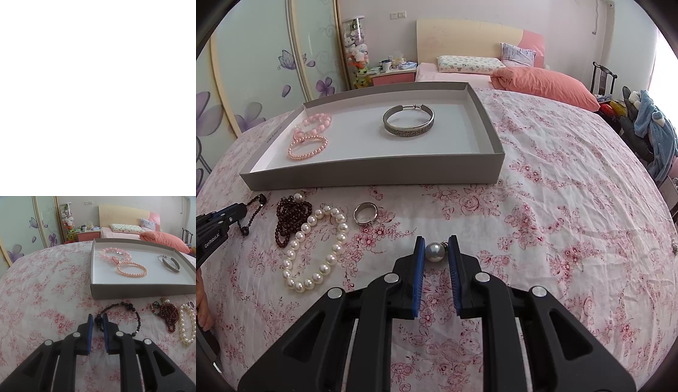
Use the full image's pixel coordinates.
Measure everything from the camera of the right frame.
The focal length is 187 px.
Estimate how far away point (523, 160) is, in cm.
18.8
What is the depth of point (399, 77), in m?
1.567
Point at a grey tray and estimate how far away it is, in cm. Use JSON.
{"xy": [376, 177], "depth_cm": 15.5}
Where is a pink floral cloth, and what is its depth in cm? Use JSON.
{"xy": [557, 211], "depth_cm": 14.4}
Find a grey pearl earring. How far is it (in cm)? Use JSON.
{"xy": [435, 252], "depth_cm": 11.9}
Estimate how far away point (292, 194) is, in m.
0.161
